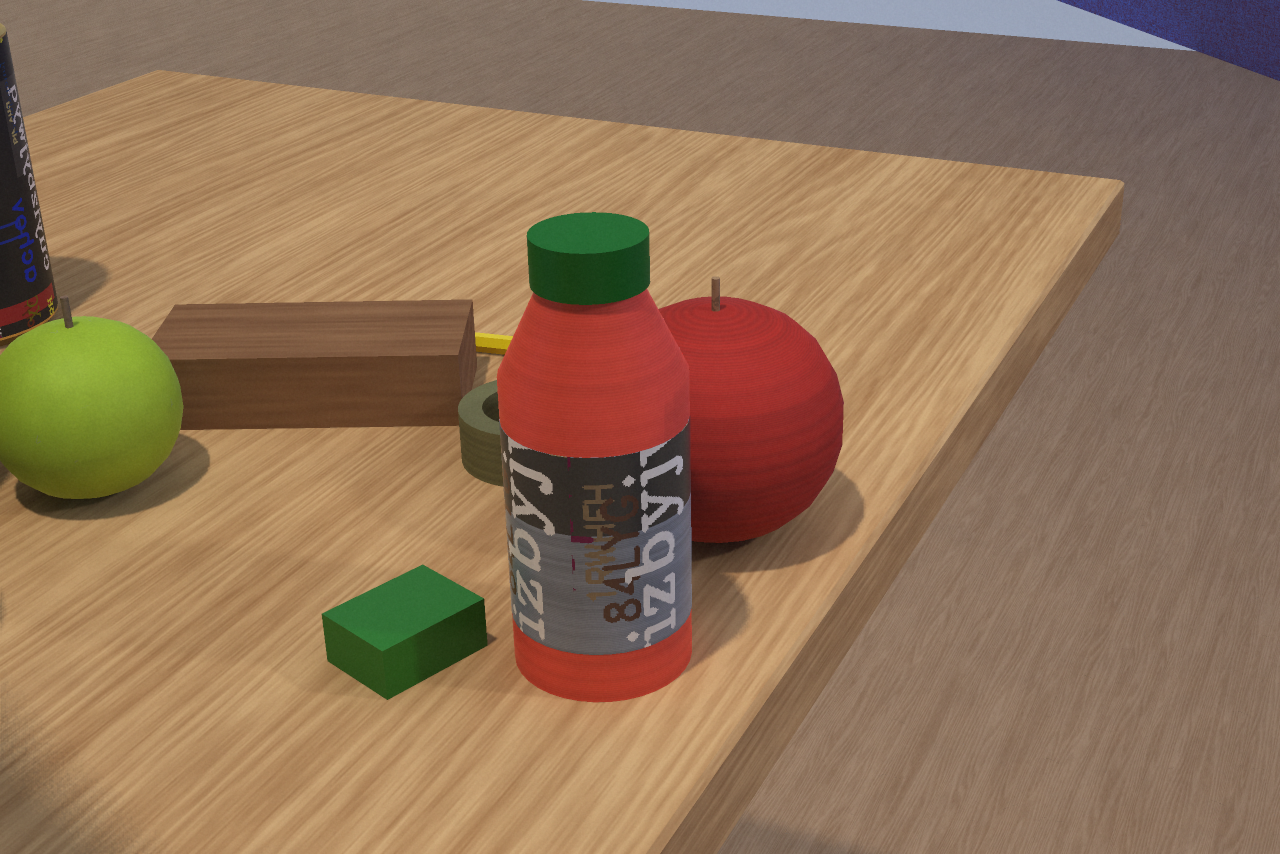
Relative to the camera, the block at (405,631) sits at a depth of 17 inches.
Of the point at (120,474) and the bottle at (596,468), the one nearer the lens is the bottle at (596,468).
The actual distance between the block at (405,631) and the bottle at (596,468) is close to 3 inches.
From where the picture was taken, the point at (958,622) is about 81 inches away.
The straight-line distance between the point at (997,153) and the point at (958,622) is 77 inches.
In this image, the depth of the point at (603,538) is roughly 16 inches.
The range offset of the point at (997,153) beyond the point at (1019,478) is 55 inches.
